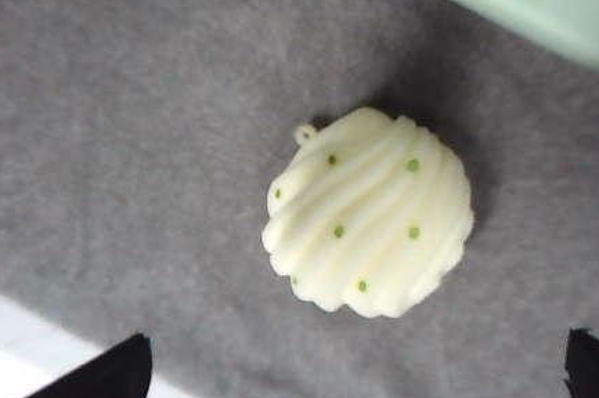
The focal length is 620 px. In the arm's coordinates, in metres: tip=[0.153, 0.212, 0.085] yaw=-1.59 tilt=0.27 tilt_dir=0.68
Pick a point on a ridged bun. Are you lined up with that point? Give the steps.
Ridged bun: at (371, 210)
Spot straight below the gripper: (386, 296)
Gap right in the image ≈ -0.004 m
Gap up in the image ≈ 0.022 m
Image right, in the arm's axes = (cos(yaw), sin(yaw)) = (cos(-1.59), sin(-1.59)) = (-0.019, -1.000)
Image up, in the arm's axes = (-sin(yaw), cos(yaw)) = (1.000, -0.019)
Move = gap right * image right + gap up * image up = -0.004 * (-0.019, -1.000) + 0.022 * (1.000, -0.019) = (0.022, 0.004) m
New position = tip + move = (0.153, 0.212) + (0.022, 0.004) = (0.175, 0.216) m
Distance to move = sqrt(0.022^2 + 0.004^2) = 0.022 m
Lined up (within 0.02 m)? 0.022 >= 0.02, so no
